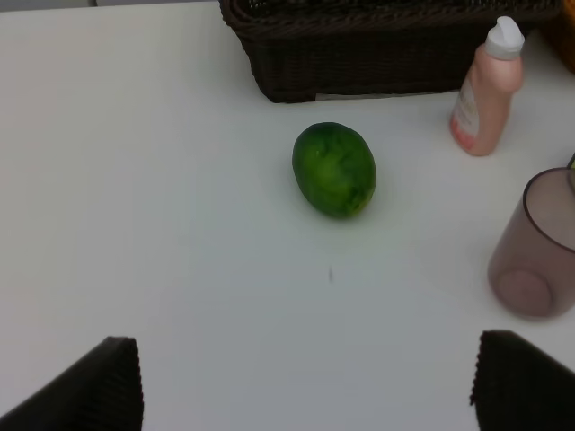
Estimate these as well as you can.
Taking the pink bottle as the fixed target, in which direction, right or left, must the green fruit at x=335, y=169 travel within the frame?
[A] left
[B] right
B
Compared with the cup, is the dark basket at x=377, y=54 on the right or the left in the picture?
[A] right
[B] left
B
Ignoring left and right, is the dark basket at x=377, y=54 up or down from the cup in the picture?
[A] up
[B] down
A
